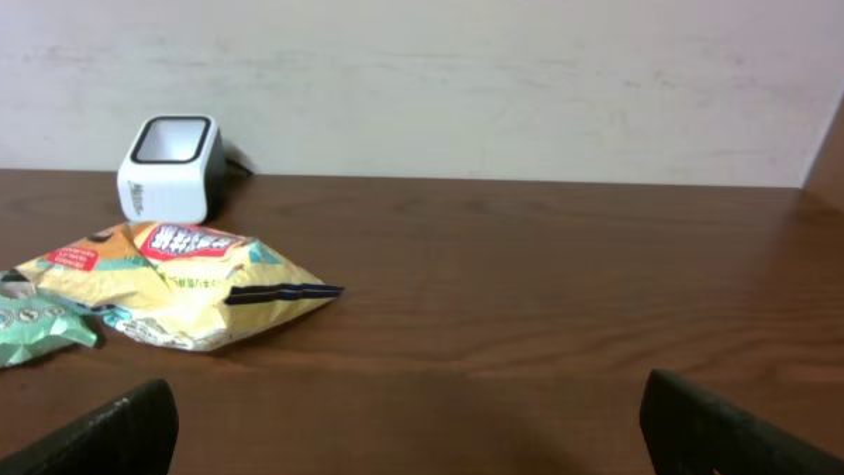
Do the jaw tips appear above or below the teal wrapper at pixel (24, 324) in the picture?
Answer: Below.
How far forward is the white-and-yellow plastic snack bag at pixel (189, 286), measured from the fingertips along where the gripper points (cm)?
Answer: 21.3
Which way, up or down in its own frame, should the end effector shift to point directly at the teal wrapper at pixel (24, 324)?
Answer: down
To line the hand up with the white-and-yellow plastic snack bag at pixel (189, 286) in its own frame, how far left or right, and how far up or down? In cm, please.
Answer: left: 15.2, down: 8.7
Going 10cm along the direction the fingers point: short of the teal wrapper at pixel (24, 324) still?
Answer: Yes.
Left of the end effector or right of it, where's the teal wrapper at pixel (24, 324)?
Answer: left
